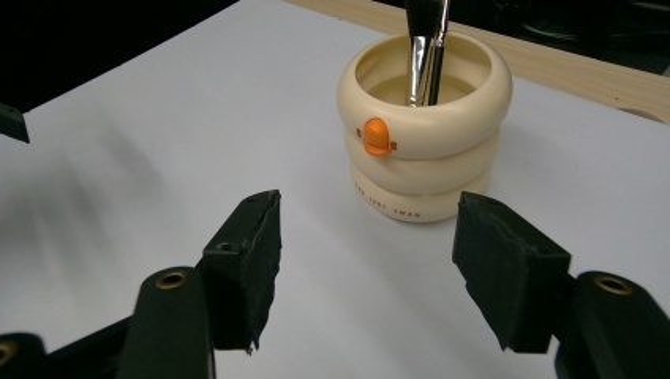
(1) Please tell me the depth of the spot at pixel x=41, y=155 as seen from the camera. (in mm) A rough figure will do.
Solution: 386
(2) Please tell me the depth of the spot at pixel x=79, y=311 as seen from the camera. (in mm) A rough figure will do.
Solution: 253
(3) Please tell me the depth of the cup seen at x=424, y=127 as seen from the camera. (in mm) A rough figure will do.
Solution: 177
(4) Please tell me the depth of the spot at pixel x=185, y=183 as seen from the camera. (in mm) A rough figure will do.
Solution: 318
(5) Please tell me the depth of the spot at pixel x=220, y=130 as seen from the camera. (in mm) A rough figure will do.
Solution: 358
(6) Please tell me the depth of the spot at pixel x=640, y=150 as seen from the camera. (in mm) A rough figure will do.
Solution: 253
